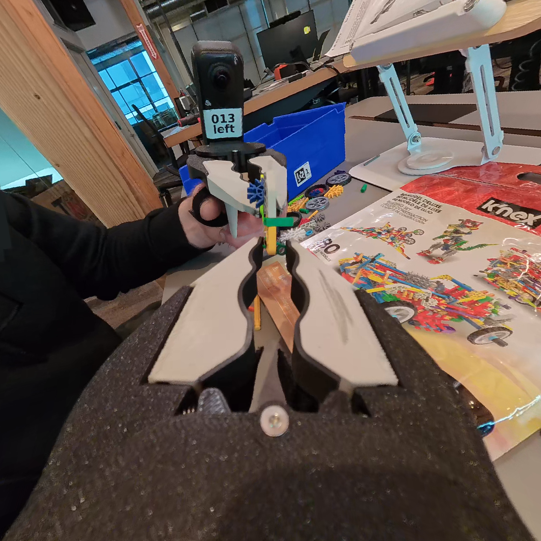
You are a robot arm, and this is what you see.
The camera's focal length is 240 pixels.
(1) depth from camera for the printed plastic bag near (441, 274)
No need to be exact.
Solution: 215 mm
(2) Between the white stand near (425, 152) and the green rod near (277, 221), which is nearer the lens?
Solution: the green rod
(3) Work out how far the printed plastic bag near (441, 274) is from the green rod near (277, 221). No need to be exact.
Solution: 171 mm
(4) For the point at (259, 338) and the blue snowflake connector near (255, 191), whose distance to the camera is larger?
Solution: the point at (259, 338)
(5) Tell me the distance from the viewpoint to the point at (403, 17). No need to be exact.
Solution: 259 mm
